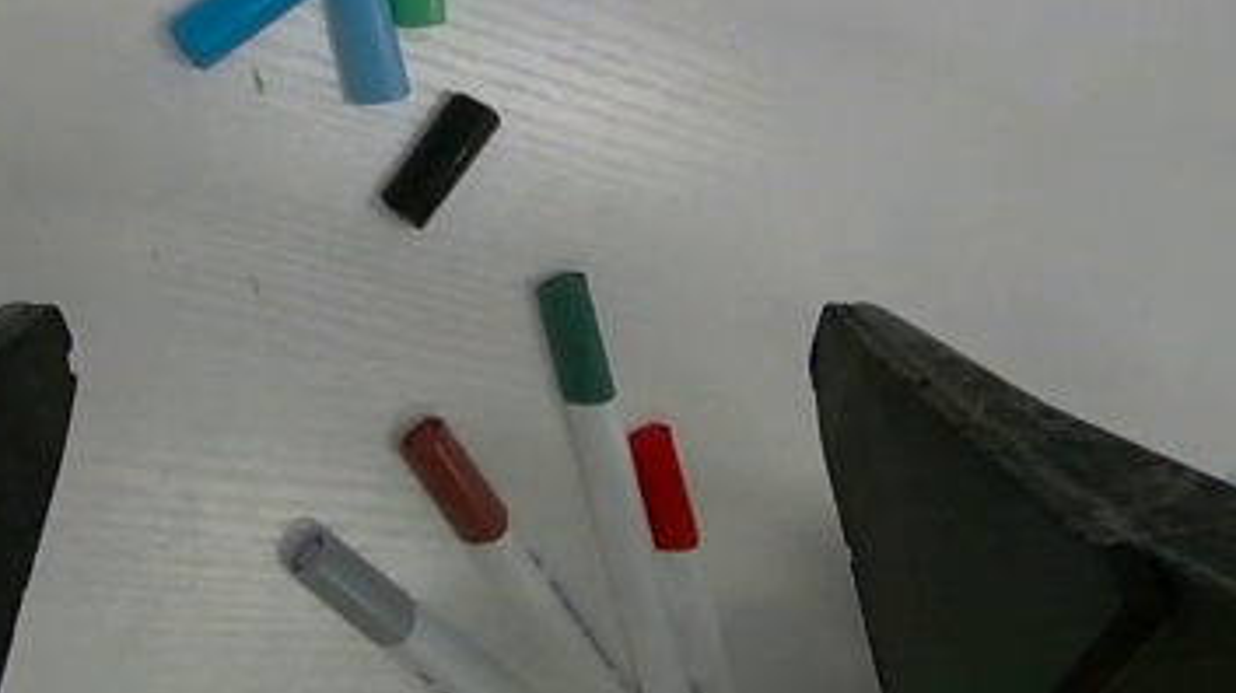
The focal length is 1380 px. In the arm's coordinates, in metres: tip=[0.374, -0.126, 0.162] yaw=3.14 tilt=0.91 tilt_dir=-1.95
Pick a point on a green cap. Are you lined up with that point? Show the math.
Green cap: pixel (565, 299)
Where the gripper would land if it went straight down: (155, 220)
Gap right in the picture ≈ 0.092 m
Gap up in the picture ≈ -0.022 m
Picture right, in the arm's axes = (cos(yaw), sin(yaw)) = (cos(3.14), sin(3.14)) = (-1.000, 0.002)
Picture up, in the arm's axes = (-sin(yaw), cos(yaw)) = (-0.002, -1.000)
Move = gap right × picture right + gap up × picture up = 0.092 × (-1.000, 0.002) + (-0.022) × (-0.002, -1.000) = (-0.092, 0.022) m
Target = tip + move = (0.374, -0.126) + (-0.092, 0.022) = (0.282, -0.104) m
Distance to move = √((-0.092)² + 0.022²) = 0.095 m
Lined up (within 0.02 m)? 0.095 ≥ 0.02, so no
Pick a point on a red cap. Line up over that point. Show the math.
Red cap: pixel (660, 467)
Where the gripper would land if it went straight down: (155, 220)
Gap right in the picture ≈ 0.121 m
Gap up in the picture ≈ -0.066 m
Picture right, in the arm's axes = (cos(yaw), sin(yaw)) = (cos(3.14), sin(3.14)) = (-1.000, 0.002)
Picture up, in the arm's axes = (-sin(yaw), cos(yaw)) = (-0.002, -1.000)
Move = gap right × picture right + gap up × picture up = 0.121 × (-1.000, 0.002) + (-0.066) × (-0.002, -1.000) = (-0.121, 0.066) m
Target = tip + move = (0.374, -0.126) + (-0.121, 0.066) = (0.253, -0.060) m
Distance to move = √((-0.121)² + 0.066²) = 0.138 m
Lined up to begin with (within 0.02 m)? 0.138 ≥ 0.02, so no
